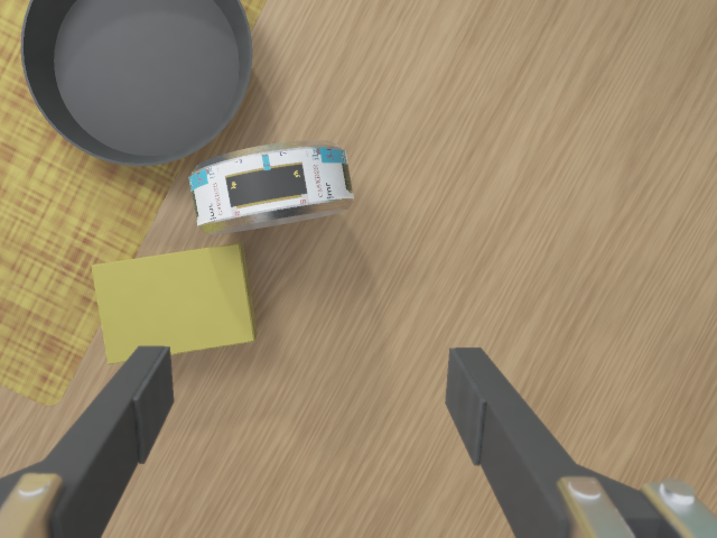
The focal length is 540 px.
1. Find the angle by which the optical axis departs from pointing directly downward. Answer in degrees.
8
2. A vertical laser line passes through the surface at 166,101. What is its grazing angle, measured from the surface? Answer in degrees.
90
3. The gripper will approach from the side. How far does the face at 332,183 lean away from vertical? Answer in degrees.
46
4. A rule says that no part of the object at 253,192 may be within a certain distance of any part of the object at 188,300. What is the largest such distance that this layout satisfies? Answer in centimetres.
0.7
